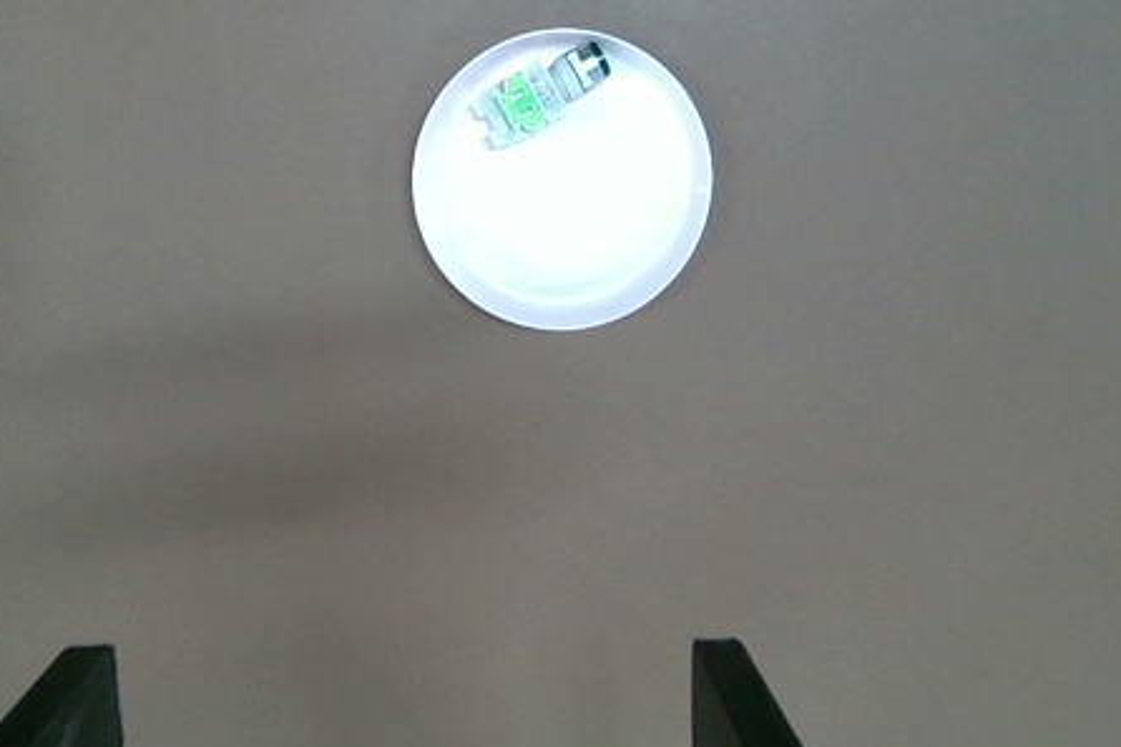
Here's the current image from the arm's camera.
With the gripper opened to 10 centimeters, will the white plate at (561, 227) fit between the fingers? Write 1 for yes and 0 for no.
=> 0
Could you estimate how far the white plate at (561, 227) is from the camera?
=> 24.3 inches
